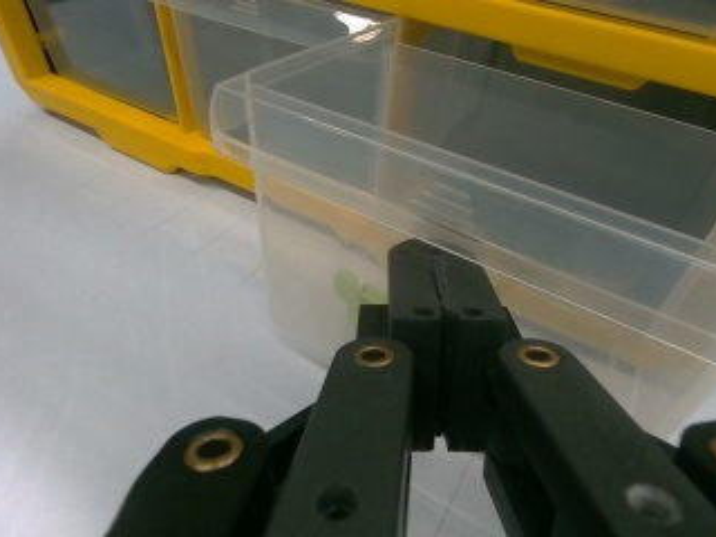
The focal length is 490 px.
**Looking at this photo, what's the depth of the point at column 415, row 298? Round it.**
Roughly 8 cm.

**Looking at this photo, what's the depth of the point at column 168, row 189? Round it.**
Roughly 27 cm.

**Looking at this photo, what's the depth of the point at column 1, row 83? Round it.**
Roughly 35 cm.

